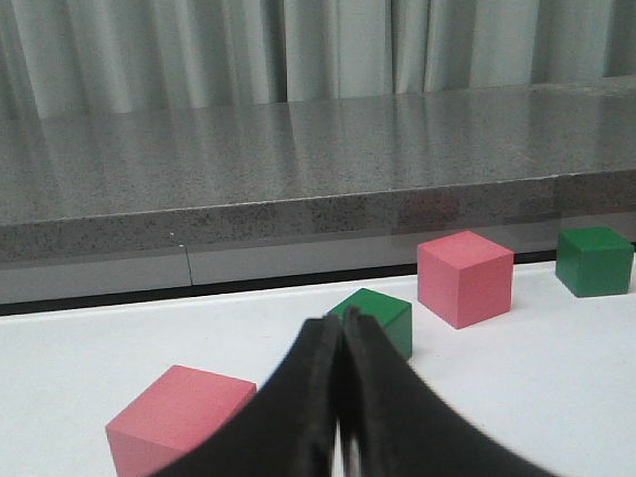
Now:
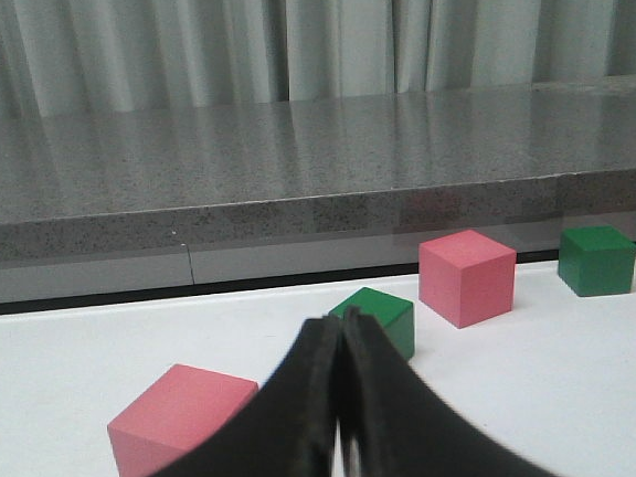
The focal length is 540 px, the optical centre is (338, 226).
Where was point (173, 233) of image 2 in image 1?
[172, 234]
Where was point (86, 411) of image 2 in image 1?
[85, 412]
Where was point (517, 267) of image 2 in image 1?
[515, 268]
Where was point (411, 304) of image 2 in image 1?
[409, 304]
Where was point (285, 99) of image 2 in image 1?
[283, 101]
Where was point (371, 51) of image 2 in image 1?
[370, 52]
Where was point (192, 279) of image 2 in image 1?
[191, 281]
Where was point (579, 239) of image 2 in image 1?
[576, 239]
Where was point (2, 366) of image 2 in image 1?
[1, 367]
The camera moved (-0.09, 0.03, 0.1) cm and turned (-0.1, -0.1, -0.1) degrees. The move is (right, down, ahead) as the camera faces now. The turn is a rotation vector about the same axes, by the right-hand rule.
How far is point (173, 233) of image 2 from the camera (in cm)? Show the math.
Same point in image 1: (172, 234)
Lens distortion: small
With the camera's turn undone = (172, 234) rotated by (0.1, 0.1, 0.1) degrees = (173, 233)
Shift in x = 173 − 173 = 0 px, too small to triangulate
Depth by eye ≈ 52.7 cm
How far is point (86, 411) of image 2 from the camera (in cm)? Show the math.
Same point in image 1: (85, 412)
Lens distortion: small
With the camera's turn undone = (85, 412) rotated by (0.1, 0.1, 0.1) degrees = (86, 410)
Shift in y = 410 − 411 = -1 px, too small to triangulate
Depth by eye ≈ 40.6 cm
